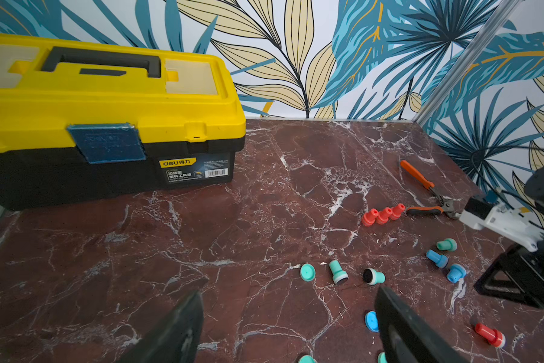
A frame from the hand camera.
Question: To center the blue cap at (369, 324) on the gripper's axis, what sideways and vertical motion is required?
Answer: right by 5.2 inches, then down by 10.2 inches

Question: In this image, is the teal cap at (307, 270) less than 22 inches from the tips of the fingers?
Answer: yep

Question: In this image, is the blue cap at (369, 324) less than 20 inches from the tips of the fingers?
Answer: yep

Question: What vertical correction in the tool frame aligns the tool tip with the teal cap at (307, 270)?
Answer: down by 8.1 inches

